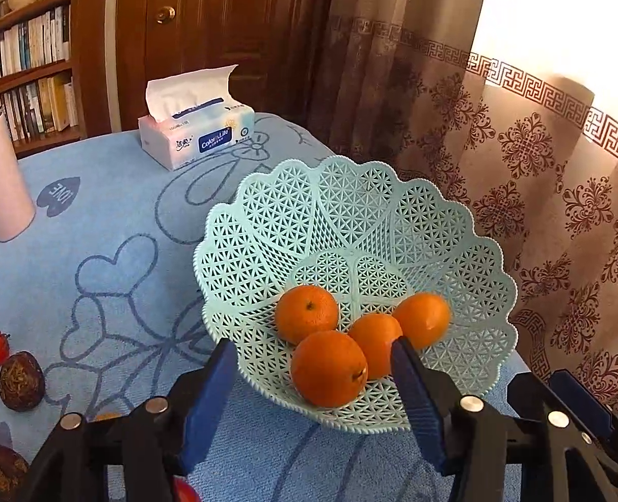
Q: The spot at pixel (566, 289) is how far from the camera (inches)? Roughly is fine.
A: ~17 inches.
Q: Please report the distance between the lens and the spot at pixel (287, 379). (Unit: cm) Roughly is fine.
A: ~16 centimetres.
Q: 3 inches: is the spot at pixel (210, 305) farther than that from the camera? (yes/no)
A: Yes.
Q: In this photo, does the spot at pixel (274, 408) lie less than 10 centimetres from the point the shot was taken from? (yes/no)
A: No.
